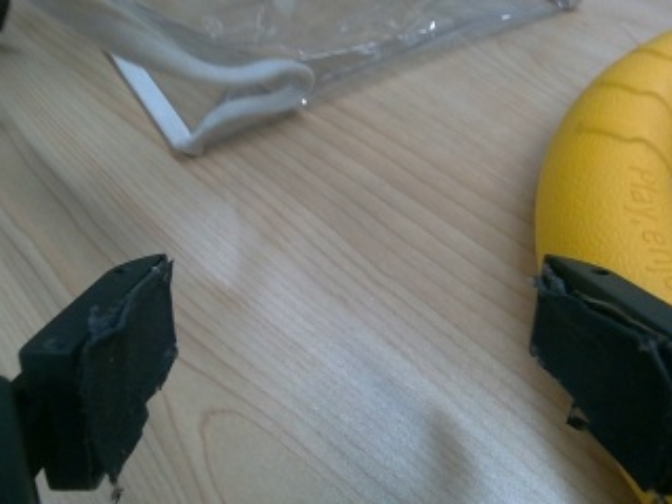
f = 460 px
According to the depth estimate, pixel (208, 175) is 19.4 cm from the camera.
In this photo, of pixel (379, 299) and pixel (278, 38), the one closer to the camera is pixel (379, 299).
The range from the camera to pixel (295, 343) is 15.1 cm.
